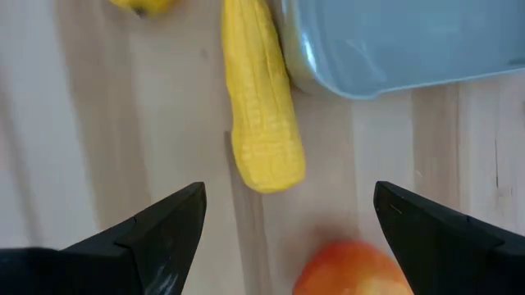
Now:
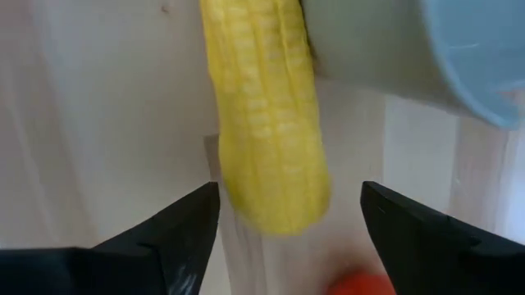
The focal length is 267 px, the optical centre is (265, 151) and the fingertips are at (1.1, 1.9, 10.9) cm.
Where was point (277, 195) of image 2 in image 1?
[265, 159]
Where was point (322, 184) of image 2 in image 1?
[298, 158]
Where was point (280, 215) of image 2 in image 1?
[268, 176]
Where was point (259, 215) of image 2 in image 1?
[254, 173]
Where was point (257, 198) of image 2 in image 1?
[253, 164]
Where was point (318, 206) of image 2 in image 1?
[295, 172]
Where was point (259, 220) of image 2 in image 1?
[255, 180]
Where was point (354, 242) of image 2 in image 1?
[337, 215]
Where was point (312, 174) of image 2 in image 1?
[290, 150]
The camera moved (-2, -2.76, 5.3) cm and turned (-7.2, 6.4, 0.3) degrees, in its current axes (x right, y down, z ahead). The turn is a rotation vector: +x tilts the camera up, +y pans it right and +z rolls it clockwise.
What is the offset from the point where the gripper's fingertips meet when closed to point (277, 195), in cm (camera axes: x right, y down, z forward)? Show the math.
Same point in image 1: (265, 159)
Lens distortion: small
Without the rotation = (265, 159) rotated by (7.2, -6.4, -0.3) degrees = (235, 125)
Parallax in y = 125 - 195 = -70 px
Pixels from centre = 125 - 151 = -26 px
Depth = (focal length * move down - pixels from centre * move ahead) / parallax = (267 * (-2.76) - (-26) * 5.3) / (-70) = (-736.92 - (-137.8)) / (-70) = -599.12 / (-70) = 8.6 cm
Right of the camera = (x - centre x) * depth / focal length = (277 - 265) * 8.6 / 267 = 0.4 cm
Down from the camera = (y - centre y) * depth / focal length = (195 - 151) * 8.6 / 267 = 1.4 cm
Offset = (right, down, depth) - fingertips = (0.4, 1.4, 8.6) - (1.1, 1.9, 10.9) = (-0.7, -0.5, -2.3) cm
Would the fingertips close on that exact spot? maybe
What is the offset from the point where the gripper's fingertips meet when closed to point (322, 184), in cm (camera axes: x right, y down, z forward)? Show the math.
Same point in image 1: (298, 158)
Lens distortion: small
Without the rotation = (298, 158) rotated by (7.2, -6.4, -0.3) degrees = (268, 124)
Parallax in y = 124 - 184 = -60 px
Pixels from centre = 124 - 151 = -27 px
Depth = (focal length * move down - pixels from centre * move ahead) / parallax = (267 * (-2.76) - (-27) * 5.3) / (-60) = (-736.92 - (-143.1)) / (-60) = -593.82 / (-60) = 9.9 cm
Right of the camera = (x - centre x) * depth / focal length = (322 - 265) * 9.9 / 267 = 2.1 cm
Down from the camera = (y - centre y) * depth / focal length = (184 - 151) * 9.9 / 267 = 1.2 cm
Offset = (right, down, depth) - fingertips = (2.1, 1.2, 9.9) - (1.1, 1.9, 10.9) = (1.0, -0.7, -1.0) cm
Would the fingertips close on that exact spot? yes
